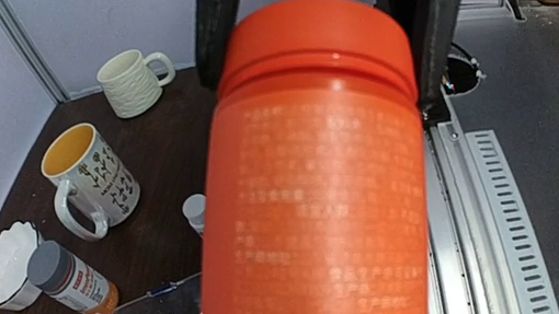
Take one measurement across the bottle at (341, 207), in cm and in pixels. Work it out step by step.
Real span ~ 4.5 cm
Opposite edges: (207, 207), (425, 207)
Span in the image = 425 - 207 = 218 px
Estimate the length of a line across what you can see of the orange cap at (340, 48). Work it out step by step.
Real span ~ 4.3 cm
Opposite edges: (228, 46), (410, 50)
Span in the image = sqrt((410 - 228)**2 + (50 - 46)**2) = 182 px
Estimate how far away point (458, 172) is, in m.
0.399
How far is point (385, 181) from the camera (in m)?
0.067
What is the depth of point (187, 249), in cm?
40.5
